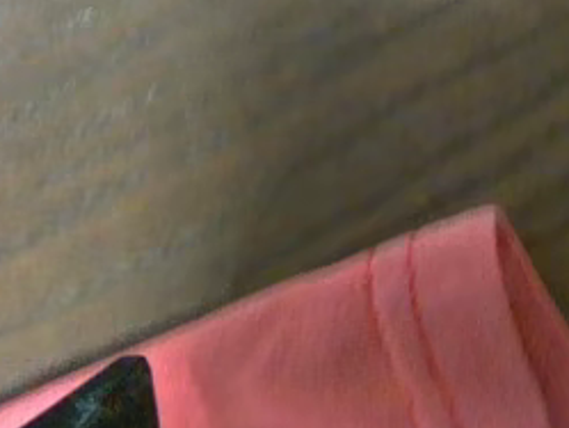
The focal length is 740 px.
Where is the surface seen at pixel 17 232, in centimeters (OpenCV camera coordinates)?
(-4.4, 0.3, 13.2)

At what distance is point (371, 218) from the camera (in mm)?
115

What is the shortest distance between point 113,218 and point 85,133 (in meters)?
0.015

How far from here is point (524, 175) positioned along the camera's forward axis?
108 millimetres

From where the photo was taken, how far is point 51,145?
0.432 feet

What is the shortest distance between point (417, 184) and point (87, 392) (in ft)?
0.178

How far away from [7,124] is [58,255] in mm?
25

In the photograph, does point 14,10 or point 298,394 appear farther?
point 14,10

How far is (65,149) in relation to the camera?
131 mm

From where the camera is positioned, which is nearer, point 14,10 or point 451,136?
point 451,136

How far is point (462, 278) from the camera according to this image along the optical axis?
4.24 inches

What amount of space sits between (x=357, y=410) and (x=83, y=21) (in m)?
0.080

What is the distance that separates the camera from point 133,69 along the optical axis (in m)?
0.128

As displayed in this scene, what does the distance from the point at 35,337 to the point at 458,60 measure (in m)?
0.081

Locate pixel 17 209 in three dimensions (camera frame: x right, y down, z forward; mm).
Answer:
(-44, -1, 132)

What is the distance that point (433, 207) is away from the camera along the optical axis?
0.112 metres

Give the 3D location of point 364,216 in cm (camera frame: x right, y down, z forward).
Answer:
(1.3, 0.0, 11.5)

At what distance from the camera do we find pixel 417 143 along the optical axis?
4.47 inches

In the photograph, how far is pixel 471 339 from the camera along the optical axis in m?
0.107

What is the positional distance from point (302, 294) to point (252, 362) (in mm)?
13

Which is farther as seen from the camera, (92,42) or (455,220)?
(92,42)
